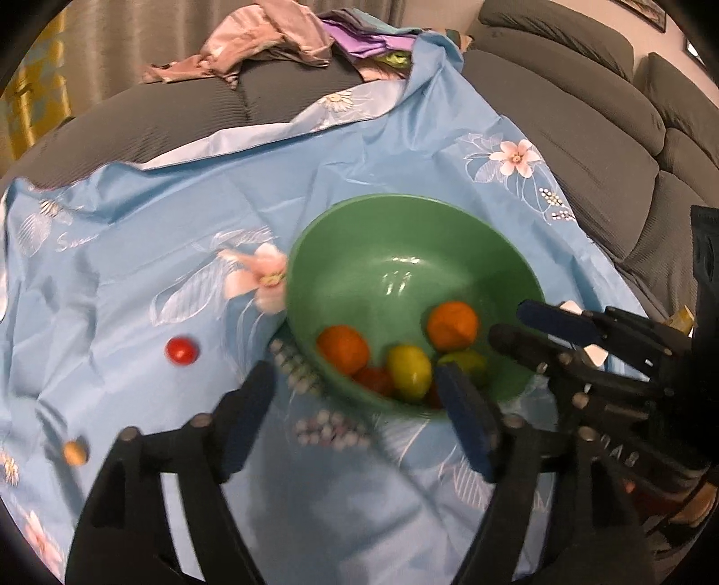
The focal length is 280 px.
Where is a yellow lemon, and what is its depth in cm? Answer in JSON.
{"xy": [408, 370], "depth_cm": 19.4}
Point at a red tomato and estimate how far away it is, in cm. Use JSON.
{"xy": [181, 350], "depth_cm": 19.5}
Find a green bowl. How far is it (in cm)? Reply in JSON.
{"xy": [405, 234], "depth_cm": 27.4}
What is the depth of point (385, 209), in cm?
25.4
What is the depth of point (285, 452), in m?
0.175
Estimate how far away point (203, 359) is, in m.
0.210
